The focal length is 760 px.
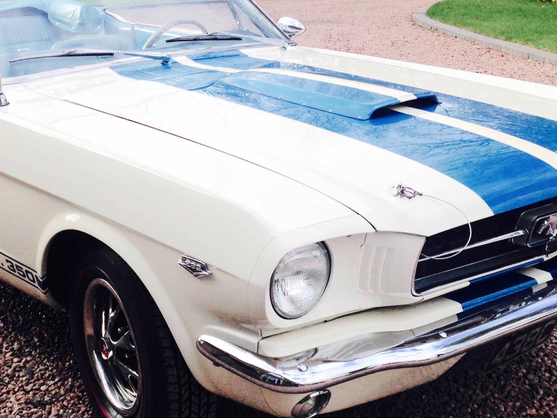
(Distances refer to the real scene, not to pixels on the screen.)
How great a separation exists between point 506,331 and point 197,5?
2.18 metres

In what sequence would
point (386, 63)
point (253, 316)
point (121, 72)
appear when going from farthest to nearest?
point (386, 63) > point (121, 72) > point (253, 316)

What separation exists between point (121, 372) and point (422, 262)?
1.04 m

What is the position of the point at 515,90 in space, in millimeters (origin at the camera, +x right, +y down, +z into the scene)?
(923, -465, 3085)

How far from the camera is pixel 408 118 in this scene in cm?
258

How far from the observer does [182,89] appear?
2771 millimetres

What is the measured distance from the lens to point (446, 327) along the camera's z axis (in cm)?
206

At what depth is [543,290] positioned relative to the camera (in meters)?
2.28

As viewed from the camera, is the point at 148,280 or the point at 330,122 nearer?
the point at 148,280

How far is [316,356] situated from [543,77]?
22.4 feet

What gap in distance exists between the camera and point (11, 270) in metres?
2.63

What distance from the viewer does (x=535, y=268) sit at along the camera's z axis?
235 cm

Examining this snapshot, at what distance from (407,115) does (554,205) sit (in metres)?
0.57

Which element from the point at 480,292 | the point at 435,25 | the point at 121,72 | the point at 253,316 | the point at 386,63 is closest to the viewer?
the point at 253,316

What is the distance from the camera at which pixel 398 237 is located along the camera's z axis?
1944mm

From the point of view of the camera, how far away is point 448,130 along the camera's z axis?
2.47 m

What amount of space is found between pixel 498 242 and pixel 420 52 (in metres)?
7.79

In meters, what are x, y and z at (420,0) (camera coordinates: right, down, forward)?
(2.91, -4.29, 16.02)

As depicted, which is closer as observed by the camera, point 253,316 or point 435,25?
point 253,316

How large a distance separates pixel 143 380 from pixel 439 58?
7.64 meters

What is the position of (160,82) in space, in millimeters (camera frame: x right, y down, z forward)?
(-446, -476, 2848)

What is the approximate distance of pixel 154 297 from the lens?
2035 mm
